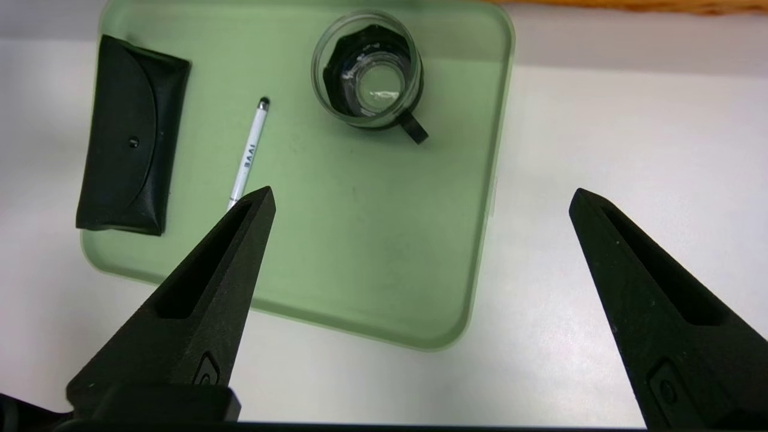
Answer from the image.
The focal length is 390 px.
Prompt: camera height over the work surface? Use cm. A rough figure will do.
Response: 31 cm

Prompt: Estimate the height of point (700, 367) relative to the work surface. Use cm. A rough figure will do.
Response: 24 cm

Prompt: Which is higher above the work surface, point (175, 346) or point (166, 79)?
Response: point (175, 346)

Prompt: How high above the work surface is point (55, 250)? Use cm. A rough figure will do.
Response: 0 cm

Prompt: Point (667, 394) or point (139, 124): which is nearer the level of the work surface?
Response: point (139, 124)

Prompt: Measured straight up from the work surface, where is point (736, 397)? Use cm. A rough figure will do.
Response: 24 cm

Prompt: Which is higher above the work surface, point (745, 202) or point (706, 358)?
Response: point (706, 358)

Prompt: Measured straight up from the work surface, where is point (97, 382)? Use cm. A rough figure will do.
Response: 26 cm

